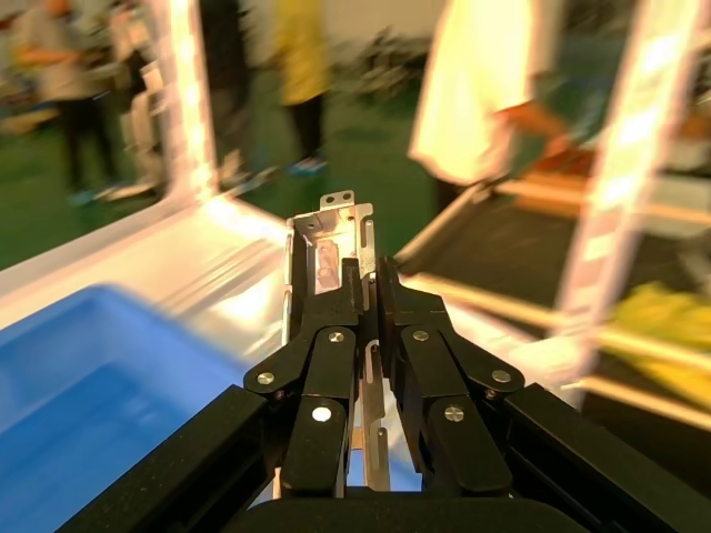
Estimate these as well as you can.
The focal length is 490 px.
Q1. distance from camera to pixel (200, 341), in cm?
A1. Close to 32.7 cm.

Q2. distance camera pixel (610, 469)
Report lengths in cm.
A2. The camera is 8.4 cm from pixel (610, 469).

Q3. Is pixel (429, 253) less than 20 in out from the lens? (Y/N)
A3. N

